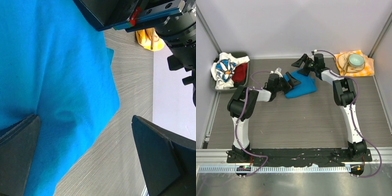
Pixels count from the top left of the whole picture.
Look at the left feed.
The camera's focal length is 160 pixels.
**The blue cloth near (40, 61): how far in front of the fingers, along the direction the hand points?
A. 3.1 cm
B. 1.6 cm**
A

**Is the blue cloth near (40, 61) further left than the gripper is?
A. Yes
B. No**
A

